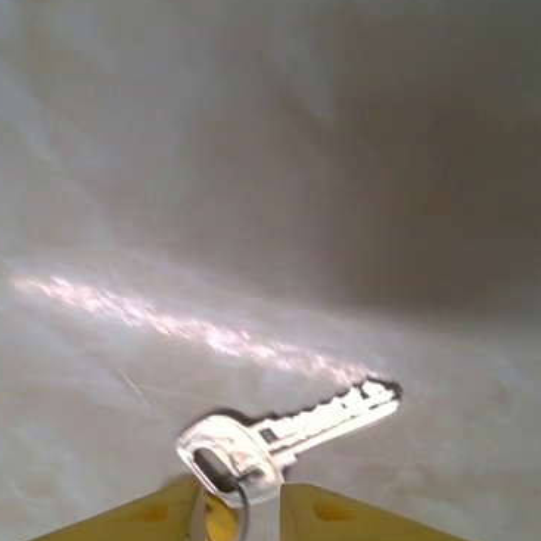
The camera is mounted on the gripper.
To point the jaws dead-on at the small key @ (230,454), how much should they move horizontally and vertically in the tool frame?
left: 0.002 metres, then down: 0.021 metres
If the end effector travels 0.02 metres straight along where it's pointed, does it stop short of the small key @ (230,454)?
yep
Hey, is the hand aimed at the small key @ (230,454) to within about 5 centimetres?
yep
